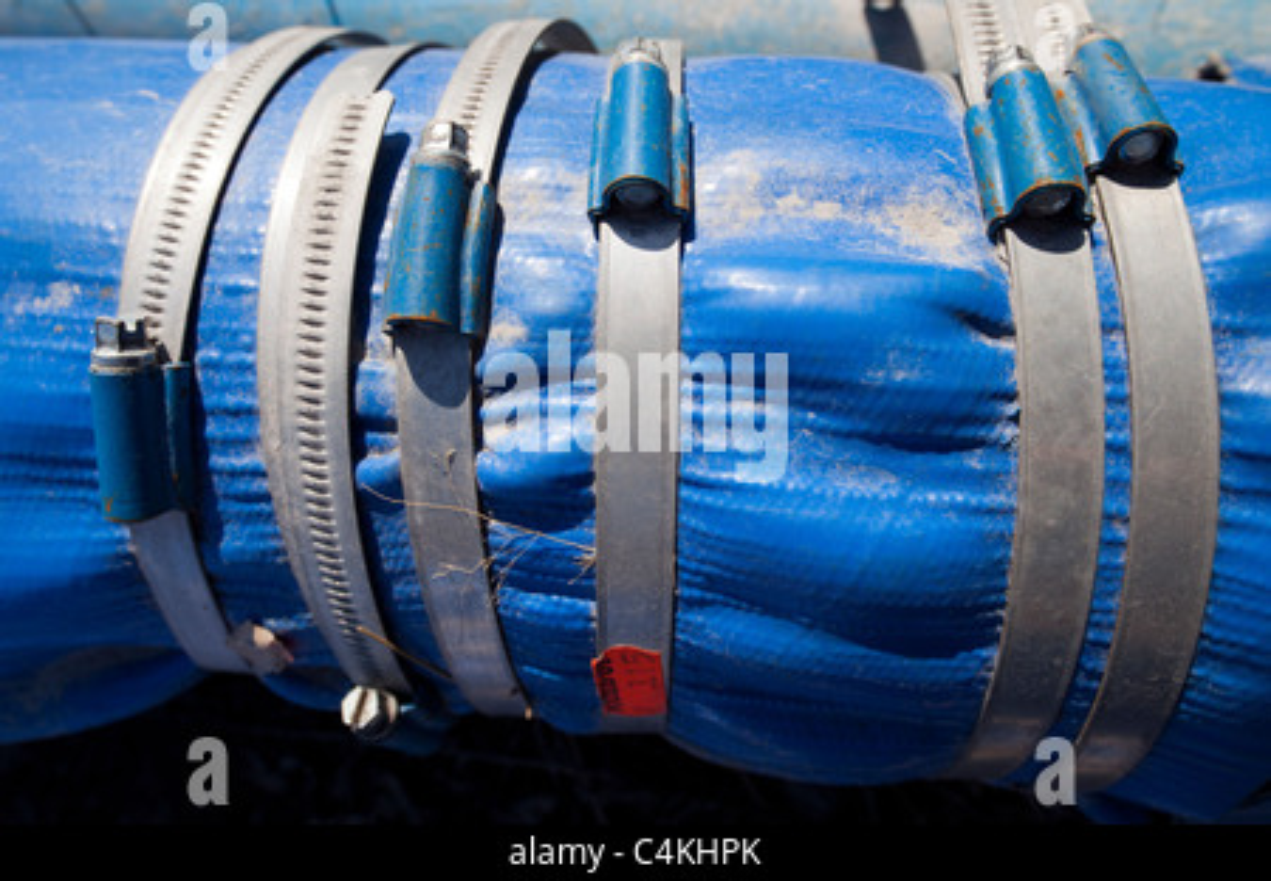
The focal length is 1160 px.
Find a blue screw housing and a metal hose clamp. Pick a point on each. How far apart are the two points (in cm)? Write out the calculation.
Blue screw housing: at (642, 139), depth ≈ 18.3 cm
Metal hose clamp: at (447, 348), depth ≈ 18.4 cm
Offset across the image ≈ 4.5 cm
Depth offset = 18.4 - 18.3 = 0.1 cm
Straight-line distance = √(offset across the image² + depth offset²) = √(4.5² + 0.1²) = 4.5 cm
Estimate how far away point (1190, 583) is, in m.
0.179
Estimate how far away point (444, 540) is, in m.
0.191
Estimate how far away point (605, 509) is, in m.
0.184
